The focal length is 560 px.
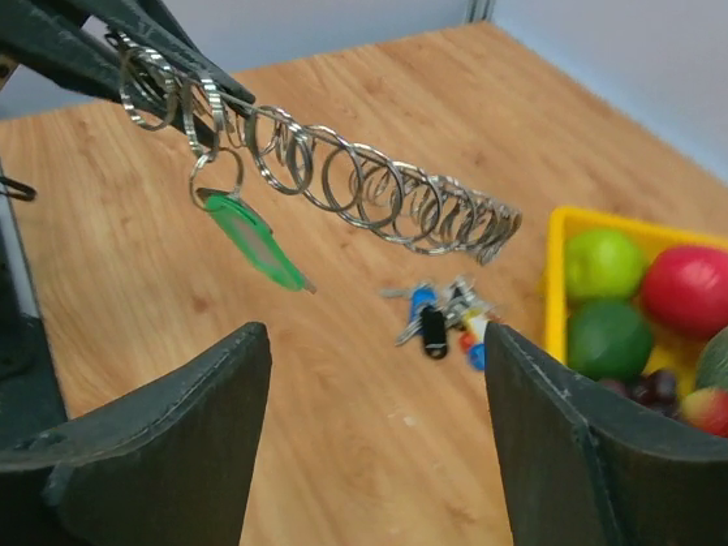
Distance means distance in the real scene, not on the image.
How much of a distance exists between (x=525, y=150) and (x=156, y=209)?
414mm

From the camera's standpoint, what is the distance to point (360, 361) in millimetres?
446

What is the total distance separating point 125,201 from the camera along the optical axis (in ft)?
1.807

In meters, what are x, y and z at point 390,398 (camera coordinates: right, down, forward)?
(0.020, 0.095, 0.426)

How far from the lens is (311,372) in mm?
437

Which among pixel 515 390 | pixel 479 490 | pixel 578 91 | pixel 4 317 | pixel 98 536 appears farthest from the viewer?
pixel 578 91

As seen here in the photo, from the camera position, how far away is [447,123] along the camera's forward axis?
67.8 cm

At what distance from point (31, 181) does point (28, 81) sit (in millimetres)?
170

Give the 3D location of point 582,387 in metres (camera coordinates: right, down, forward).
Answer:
(0.037, 0.020, 0.094)

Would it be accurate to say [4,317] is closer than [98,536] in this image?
No

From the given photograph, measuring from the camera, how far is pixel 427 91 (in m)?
0.724

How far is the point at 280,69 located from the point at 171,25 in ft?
1.844

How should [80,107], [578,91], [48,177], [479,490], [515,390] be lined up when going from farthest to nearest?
1. [578,91]
2. [80,107]
3. [48,177]
4. [479,490]
5. [515,390]

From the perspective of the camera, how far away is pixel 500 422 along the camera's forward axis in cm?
12.7

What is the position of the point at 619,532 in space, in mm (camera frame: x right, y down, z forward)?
(30, 30, 65)

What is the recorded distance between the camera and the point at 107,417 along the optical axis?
0.086m

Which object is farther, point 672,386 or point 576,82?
point 576,82

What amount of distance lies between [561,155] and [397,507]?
45.7 cm

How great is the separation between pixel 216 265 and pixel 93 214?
13.8 centimetres

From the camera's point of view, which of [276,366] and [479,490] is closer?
[479,490]

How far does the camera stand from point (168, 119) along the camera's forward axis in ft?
0.595

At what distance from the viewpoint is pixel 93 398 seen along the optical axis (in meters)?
0.410

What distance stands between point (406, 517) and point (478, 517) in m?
0.048
